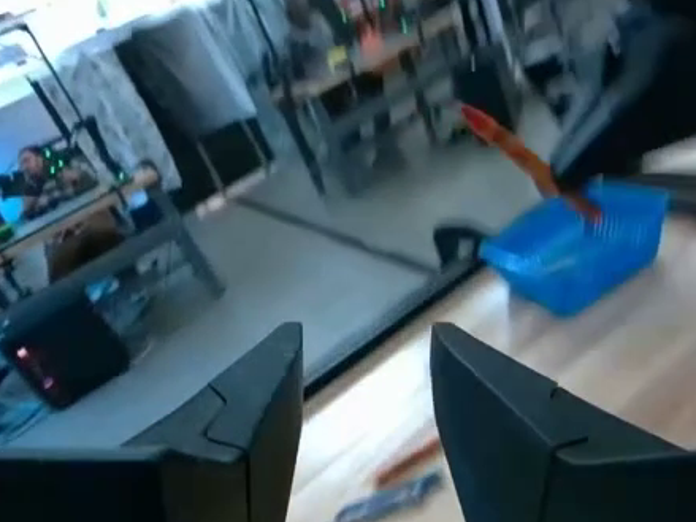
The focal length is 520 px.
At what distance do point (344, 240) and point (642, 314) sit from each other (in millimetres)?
2768

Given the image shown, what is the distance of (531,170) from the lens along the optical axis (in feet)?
0.786

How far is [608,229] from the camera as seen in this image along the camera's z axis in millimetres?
579

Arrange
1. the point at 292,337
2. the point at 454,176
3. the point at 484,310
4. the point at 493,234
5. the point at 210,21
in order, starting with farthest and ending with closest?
the point at 210,21, the point at 454,176, the point at 493,234, the point at 484,310, the point at 292,337

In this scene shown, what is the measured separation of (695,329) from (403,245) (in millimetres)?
2397

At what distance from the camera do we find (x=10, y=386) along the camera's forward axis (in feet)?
9.979

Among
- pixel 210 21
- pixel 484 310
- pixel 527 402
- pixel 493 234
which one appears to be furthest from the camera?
pixel 210 21

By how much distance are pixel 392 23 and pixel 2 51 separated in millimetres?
2819

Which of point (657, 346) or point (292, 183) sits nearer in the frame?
point (657, 346)

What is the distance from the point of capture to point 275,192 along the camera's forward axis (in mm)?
4793

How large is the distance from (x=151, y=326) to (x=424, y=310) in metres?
2.988

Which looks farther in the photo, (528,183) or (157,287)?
(157,287)

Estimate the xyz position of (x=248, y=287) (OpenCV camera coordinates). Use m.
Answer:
(-0.623, 0.167, 3.172)

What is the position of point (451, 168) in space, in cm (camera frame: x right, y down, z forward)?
(69.9, -62.8, 354.5)

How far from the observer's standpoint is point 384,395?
1.680ft

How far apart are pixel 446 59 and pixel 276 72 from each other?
126.6cm

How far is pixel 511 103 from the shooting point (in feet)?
11.317

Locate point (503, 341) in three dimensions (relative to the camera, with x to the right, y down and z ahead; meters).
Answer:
(0.152, 0.080, 0.513)

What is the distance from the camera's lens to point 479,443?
8.0 cm

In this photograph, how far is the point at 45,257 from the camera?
3.421m

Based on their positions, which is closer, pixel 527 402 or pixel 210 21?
pixel 527 402

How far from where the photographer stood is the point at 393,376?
531 millimetres

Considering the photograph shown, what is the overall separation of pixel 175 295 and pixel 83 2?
237.1 centimetres
